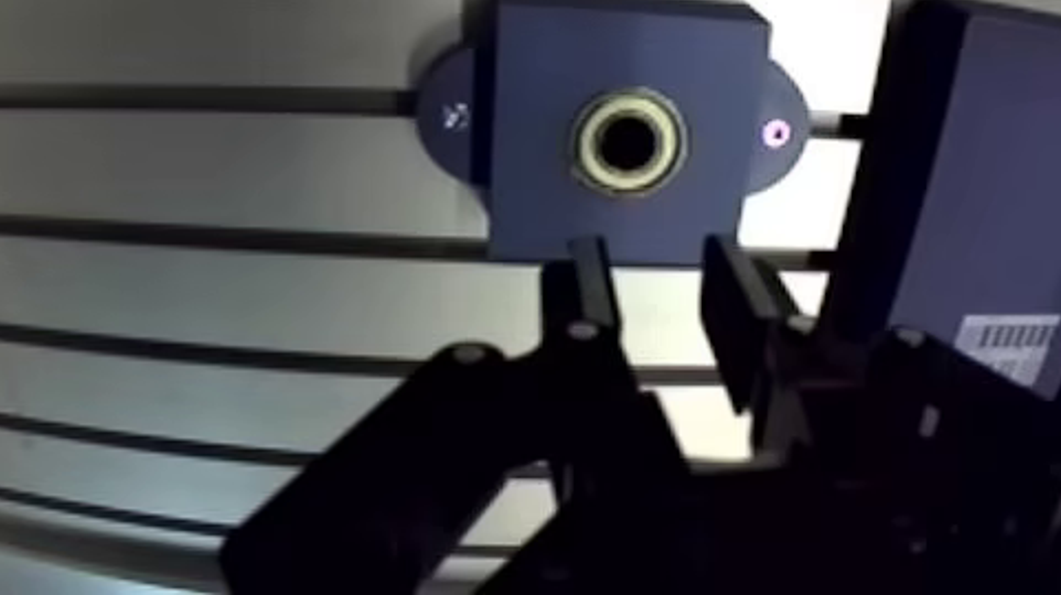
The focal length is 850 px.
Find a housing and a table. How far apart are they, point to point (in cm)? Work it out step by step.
Housing: at (526, 76), depth ≈ 22.6 cm
Table: at (129, 31), depth ≈ 24.3 cm
Offset across the image ≈ 12.4 cm
Depth offset = 24.3 − 22.6 = 1.7 cm
Straight-line distance = √(offset across the image² + depth offset²) = √(12.4² + 1.7²) = 12.5 cm
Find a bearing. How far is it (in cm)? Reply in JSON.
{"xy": [629, 146], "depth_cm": 23.4}
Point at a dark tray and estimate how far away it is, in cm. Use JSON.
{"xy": [1033, 186], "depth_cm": 26.0}
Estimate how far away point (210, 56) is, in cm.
24.7
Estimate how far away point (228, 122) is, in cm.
25.7
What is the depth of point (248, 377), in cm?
30.1
